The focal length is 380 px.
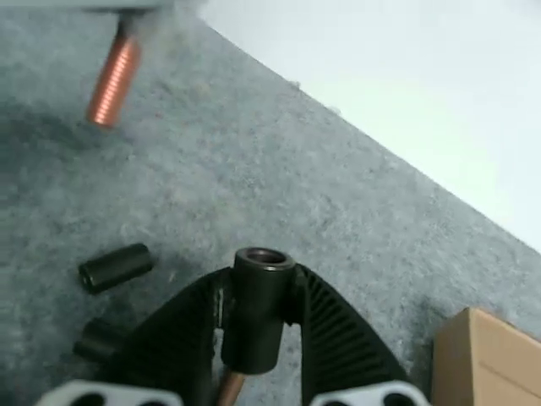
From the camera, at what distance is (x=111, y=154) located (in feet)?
0.876

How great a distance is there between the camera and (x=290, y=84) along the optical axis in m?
0.473

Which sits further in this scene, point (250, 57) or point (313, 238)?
point (250, 57)

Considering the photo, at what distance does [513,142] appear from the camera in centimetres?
37.9

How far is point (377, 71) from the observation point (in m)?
0.419

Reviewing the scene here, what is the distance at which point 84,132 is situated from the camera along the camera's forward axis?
27.3cm

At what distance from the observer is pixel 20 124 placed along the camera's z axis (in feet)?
0.836

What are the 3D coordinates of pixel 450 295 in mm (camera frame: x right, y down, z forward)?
(135, 73, 302)

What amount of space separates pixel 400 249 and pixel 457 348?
0.107 meters

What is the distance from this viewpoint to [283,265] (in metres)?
0.127

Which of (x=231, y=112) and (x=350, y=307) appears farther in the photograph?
(x=231, y=112)

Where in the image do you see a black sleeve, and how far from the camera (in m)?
(257, 300), 0.122 m

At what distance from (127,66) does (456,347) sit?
0.226 meters

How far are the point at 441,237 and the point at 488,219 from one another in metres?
0.099

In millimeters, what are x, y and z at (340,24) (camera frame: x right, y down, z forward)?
(66, -195, 419)

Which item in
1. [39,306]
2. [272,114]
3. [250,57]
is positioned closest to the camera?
[39,306]

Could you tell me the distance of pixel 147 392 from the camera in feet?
0.230

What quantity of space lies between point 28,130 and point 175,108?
0.118 m
